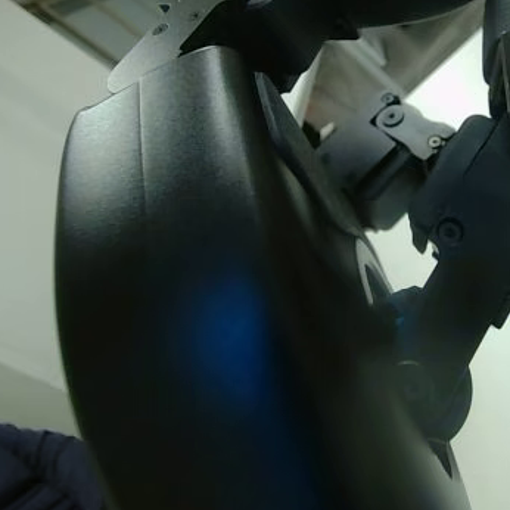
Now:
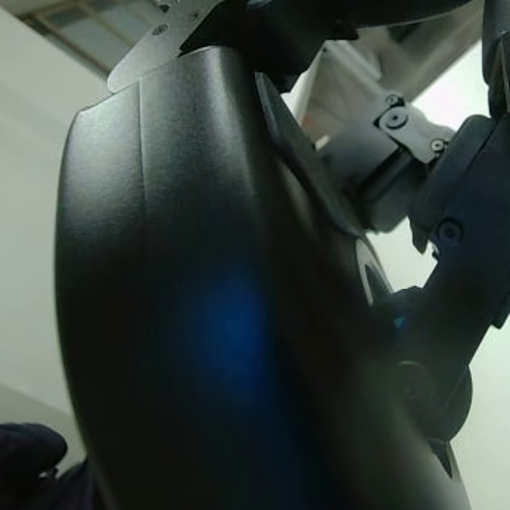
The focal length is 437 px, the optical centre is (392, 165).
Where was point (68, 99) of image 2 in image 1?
[74, 87]
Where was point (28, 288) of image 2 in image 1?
[38, 275]
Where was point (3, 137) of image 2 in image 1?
[10, 126]
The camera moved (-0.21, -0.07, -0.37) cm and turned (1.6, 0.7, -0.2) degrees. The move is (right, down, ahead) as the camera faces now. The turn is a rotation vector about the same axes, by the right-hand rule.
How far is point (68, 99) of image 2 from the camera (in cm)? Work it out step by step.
In image 1: (74, 87)
Lens distortion: small
Without the rotation = (74, 87) rotated by (-1.6, -0.7, 0.2) degrees = (68, 98)
Disparity in y = 98 - 99 = -1 px, too small to triangulate
Depth ≈ 242.8 cm
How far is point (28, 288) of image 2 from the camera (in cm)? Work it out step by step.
In image 1: (38, 275)
Lens distortion: small
Without the rotation = (38, 275) rotated by (-1.6, -0.7, 0.2) degrees = (26, 288)
Disparity in x = 26 - 28 = -2 px, too small to triangulate
Depth ≈ 170.8 cm
